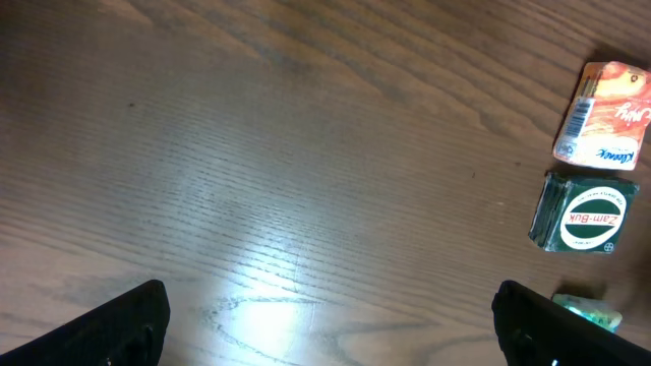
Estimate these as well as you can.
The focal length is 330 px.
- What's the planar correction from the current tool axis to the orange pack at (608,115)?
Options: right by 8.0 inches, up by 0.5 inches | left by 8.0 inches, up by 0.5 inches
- right by 8.0 inches, up by 0.5 inches
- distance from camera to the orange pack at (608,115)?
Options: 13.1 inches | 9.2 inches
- 9.2 inches
